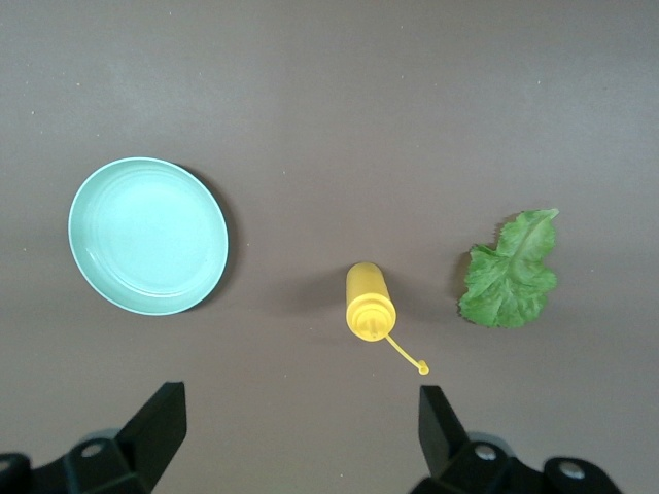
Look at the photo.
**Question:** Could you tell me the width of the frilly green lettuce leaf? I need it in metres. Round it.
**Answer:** 0.10

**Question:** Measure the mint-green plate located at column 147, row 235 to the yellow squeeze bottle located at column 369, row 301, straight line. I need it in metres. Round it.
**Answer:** 0.31

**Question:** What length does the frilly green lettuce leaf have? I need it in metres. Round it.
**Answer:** 0.14

